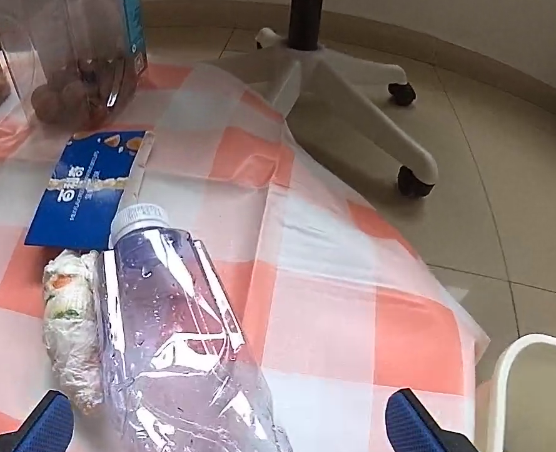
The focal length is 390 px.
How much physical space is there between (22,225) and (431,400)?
0.868 ft

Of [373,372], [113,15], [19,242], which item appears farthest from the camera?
[113,15]

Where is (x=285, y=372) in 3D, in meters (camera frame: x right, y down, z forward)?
(0.004, 0.068, 0.172)

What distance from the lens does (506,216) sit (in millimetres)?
660

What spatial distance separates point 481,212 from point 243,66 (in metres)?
0.50

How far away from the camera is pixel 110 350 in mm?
129

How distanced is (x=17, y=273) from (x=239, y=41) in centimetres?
96.0

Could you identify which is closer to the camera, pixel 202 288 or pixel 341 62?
pixel 202 288

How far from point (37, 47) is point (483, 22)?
1.15 meters

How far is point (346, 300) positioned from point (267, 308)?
4.3 centimetres

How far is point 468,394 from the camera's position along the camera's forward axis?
0.581ft

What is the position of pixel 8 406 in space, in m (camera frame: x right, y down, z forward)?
(-0.134, 0.086, 0.142)

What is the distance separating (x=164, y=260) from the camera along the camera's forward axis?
0.499 feet

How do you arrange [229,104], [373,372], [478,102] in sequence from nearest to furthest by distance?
1. [373,372]
2. [229,104]
3. [478,102]

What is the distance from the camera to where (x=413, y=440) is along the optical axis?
0.284ft

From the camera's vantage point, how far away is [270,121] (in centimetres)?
31.7

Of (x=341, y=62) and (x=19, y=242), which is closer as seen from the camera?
(x=19, y=242)

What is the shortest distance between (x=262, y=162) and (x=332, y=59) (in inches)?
18.94

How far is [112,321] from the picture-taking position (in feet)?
0.44

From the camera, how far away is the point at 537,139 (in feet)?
2.89

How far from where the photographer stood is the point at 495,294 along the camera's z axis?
54.3 centimetres

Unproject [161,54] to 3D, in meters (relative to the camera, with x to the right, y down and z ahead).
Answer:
(-0.288, -0.463, 0.916)
